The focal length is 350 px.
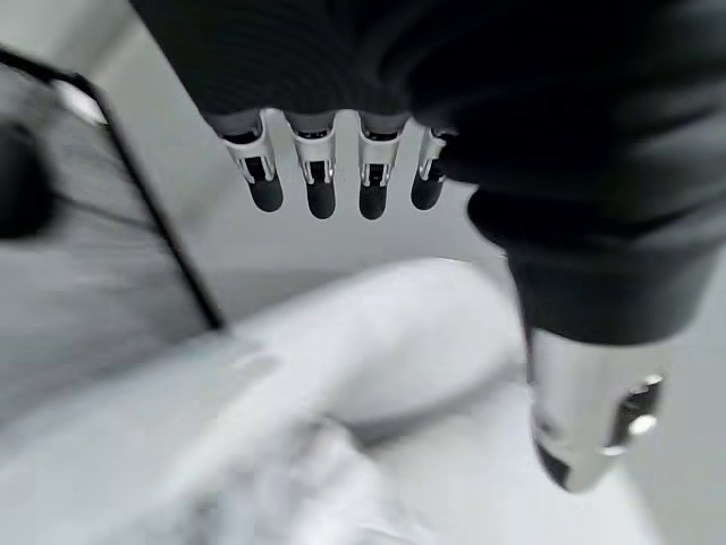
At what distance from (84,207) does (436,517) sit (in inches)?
35.12

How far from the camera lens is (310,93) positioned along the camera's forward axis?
0.236 ft

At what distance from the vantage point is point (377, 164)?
15.0 cm

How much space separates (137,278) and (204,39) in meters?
0.878

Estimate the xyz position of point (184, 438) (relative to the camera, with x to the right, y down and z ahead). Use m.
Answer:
(-0.137, 0.108, 0.261)

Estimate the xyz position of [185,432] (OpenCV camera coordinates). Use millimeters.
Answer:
(-137, 103, 262)

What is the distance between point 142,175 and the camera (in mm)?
943

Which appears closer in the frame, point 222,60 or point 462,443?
point 222,60

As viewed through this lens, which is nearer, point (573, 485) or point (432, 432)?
point (573, 485)

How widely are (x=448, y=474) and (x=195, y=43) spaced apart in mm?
532

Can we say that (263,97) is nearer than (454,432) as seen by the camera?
Yes

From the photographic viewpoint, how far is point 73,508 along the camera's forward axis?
0.220 metres

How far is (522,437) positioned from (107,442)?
47.1cm

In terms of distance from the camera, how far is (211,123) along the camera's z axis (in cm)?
9.2

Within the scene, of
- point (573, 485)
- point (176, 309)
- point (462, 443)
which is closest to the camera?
point (573, 485)

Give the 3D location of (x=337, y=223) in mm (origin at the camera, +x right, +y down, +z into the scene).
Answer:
(-78, -162, 822)

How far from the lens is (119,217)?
81.8 cm

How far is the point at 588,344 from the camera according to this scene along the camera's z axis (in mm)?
62

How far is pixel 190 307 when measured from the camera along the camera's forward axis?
0.873 metres

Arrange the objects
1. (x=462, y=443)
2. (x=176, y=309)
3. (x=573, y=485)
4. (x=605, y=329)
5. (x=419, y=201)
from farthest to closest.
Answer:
(x=176, y=309) > (x=462, y=443) > (x=419, y=201) > (x=573, y=485) > (x=605, y=329)

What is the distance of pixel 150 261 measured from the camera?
0.837 m

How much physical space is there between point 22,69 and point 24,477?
36.19 inches

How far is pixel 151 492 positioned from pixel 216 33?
0.938 feet
